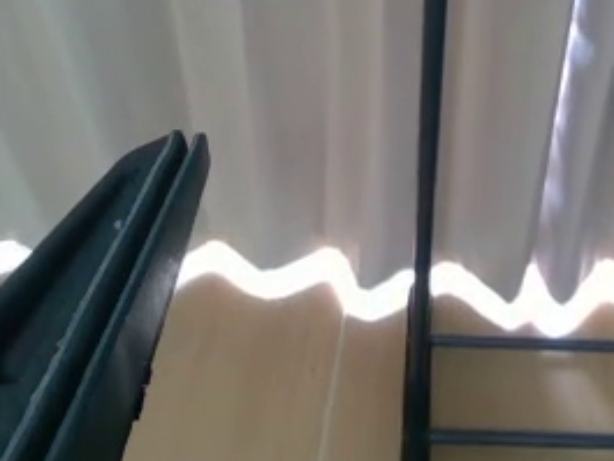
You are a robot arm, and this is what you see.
Depth check: is point (320, 121) in front of point (330, 262) from the camera's point of view? Write 1 for yes and 0 for no.
1

Guess how far point (230, 161) is from the lens. I need it in cm. Just the number.
113.3

camera to point (582, 251) distance pls
I need it in cm. Just the number.
112.4

More than 50 centimetres between the camera and point (181, 364)? Write 1 for yes and 0 for no.
1

Estimate how far from the lens point (262, 404) is. I need it in cm. Just the number.
115.9

